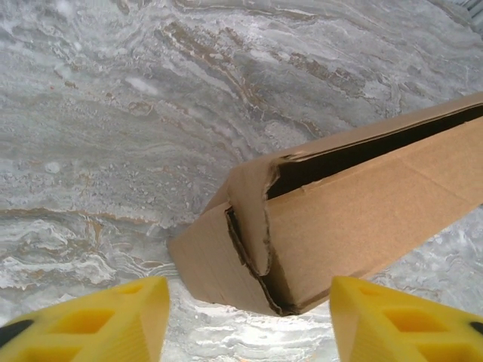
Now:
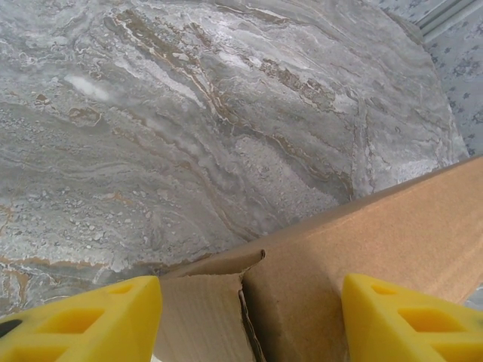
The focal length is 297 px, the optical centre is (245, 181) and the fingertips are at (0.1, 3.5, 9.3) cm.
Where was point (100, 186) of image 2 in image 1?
[152, 161]
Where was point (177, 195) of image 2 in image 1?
[213, 170]
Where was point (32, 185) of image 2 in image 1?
[103, 160]
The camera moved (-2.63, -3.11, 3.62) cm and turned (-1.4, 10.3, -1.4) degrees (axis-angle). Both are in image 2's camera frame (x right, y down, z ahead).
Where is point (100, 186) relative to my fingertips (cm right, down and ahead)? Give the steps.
In image 1: (152, 161)
Lens distortion: small
With the camera's turn undone = (152, 161) rotated by (1.4, -10.3, 1.4) degrees = (90, 149)
Disparity in y = 149 - 186 = -37 px
Pixels from centre = 149 - 181 = -32 px
Depth = (focal length · move down - pixels from centre · move ahead) / disparity = (297 · (-3.11) - (-32) · 3.62) / (-37) = (-923.67 - (-115.84)) / (-37) = -807.83 / (-37) = 21.8 cm
Right of the camera = (x - centre x) · depth / focal length = (100 - 245) · 21.8 / 297 = -10.6 cm
Down from the camera = (y - centre y) · depth / focal length = (186 - 181) · 21.8 / 297 = 0.4 cm
From the fingertips = (right, down, depth) - fingertips = (-10.6, 0.4, 21.8) - (0.1, 3.5, 9.3) = (-10.7, -3.1, 12.5) cm
If I closed now, would that point be between the fingertips? no
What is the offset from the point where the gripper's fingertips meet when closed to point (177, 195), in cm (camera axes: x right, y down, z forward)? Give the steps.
In image 1: (213, 170)
Lens distortion: small
With the camera's turn undone = (213, 170) rotated by (1.4, -10.3, 1.4) degrees = (158, 161)
Disparity in y = 161 - 195 = -34 px
Pixels from centre = 161 - 181 = -20 px
Depth = (focal length · move down - pixels from centre · move ahead) / disparity = (297 · (-3.11) - (-20) · 3.62) / (-34) = (-923.67 - (-72.4)) / (-34) = -851.27 / (-34) = 25.0 cm
Right of the camera = (x - centre x) · depth / focal length = (177 - 245) · 25.0 / 297 = -5.7 cm
Down from the camera = (y - centre y) · depth / focal length = (195 - 181) · 25.0 / 297 = 1.2 cm
From the fingertips = (right, down, depth) - fingertips = (-5.7, 1.2, 25.0) - (0.1, 3.5, 9.3) = (-5.8, -2.3, 15.7) cm
If I closed now, would that point be between the fingertips? no
